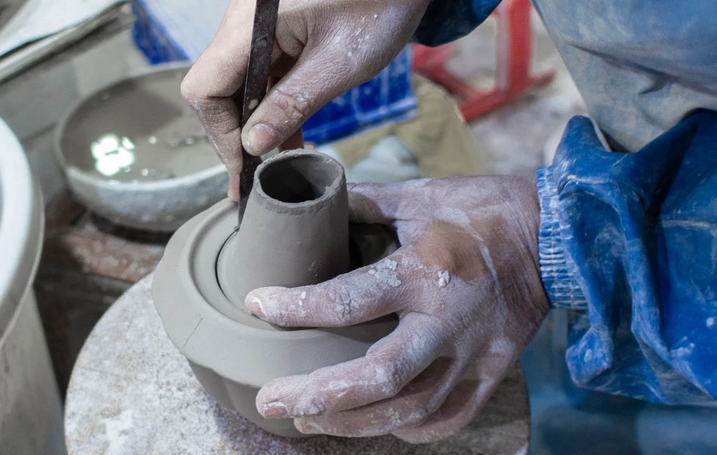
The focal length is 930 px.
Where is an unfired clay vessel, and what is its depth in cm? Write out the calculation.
Position in the image: (264, 258)
Opposite edges: (208, 390), (333, 159)
Span in the image = √((333 - 208)² + (390 - 159)²) = 263 px
Real span ≈ 14.2 cm
Depth = focal length · real span / span in the image = 930 · 14.2 / 263 = 50.2 cm
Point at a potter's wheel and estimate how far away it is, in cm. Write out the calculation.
Position in the image: (183, 416)
Opposite edges: (72, 384), (524, 441)
Span in the image = √((524 - 72)² + (441 - 384)²) = 456 px
Real span ≈ 27.8 cm
Depth = focal length · real span / span in the image = 930 · 27.8 / 456 = 56.7 cm
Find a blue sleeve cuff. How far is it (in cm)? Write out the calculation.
Position in the image: (554, 249)
Opposite edges: (541, 167), (566, 308)
Span in the image = √((566 - 541)² + (308 - 167)²) = 143 px
Real span ≈ 8.4 cm
Depth = focal length · real span / span in the image = 930 · 8.4 / 143 = 54.6 cm
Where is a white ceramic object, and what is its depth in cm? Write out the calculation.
Position in the image: (145, 126)
Opposite edges: (92, 95), (193, 214)
Span in the image = √((193 - 92)² + (214 - 95)²) = 156 px
Real span ≈ 14.0 cm
Depth = focal length · real span / span in the image = 930 · 14.0 / 156 = 83.5 cm
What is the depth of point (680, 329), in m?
0.499
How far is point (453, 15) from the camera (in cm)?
60.7
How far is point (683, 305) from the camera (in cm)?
50.0
